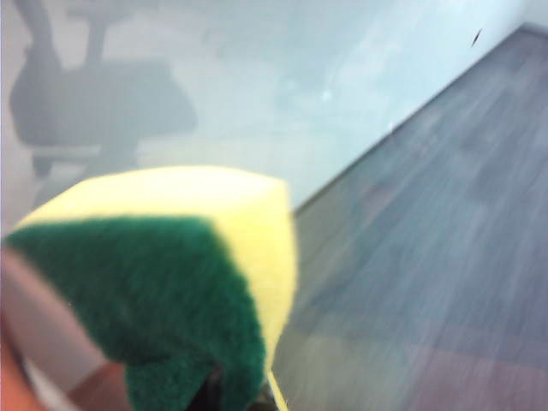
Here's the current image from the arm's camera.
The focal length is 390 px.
1. If you measured from the camera, would the spot at pixel 413,250 or the spot at pixel 49,81 be closer?
[a] the spot at pixel 413,250
[b] the spot at pixel 49,81
[b]
2. If you measured from the camera, would the spot at pixel 357,300 or the spot at pixel 86,105 be closer?
[a] the spot at pixel 357,300
[b] the spot at pixel 86,105
[b]
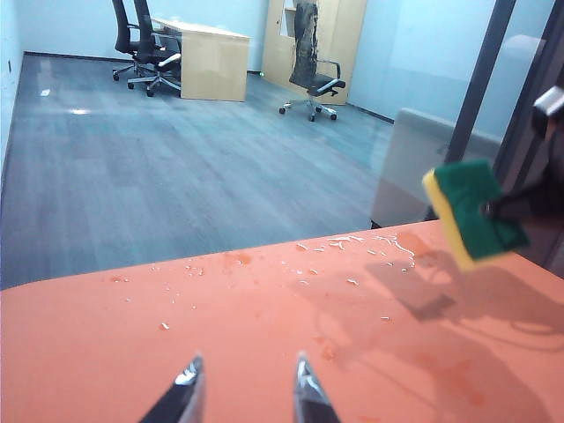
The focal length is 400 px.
3. If you measured from the camera, would the spot at pixel 133,243 or the spot at pixel 270,384 be closer?
[a] the spot at pixel 270,384
[b] the spot at pixel 133,243
[a]
4. If you measured from the camera, would the spot at pixel 145,214 or the spot at pixel 151,318 be closer?
[a] the spot at pixel 151,318
[b] the spot at pixel 145,214
[a]
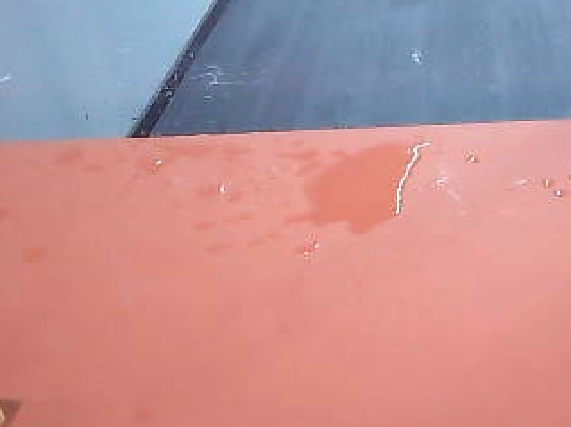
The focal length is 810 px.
5. If you measured from the camera, would the spot at pixel 466,315 or the spot at pixel 63,175 be closer?
[a] the spot at pixel 63,175
[b] the spot at pixel 466,315
[b]
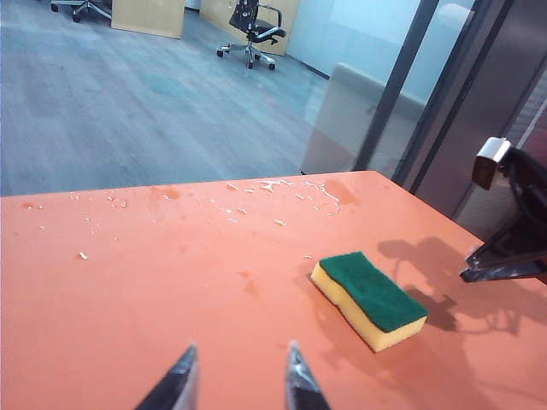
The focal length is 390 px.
6. If you measured from the camera, would the spot at pixel 376,38 or the spot at pixel 13,57 be closer?
[a] the spot at pixel 376,38
[b] the spot at pixel 13,57
[b]
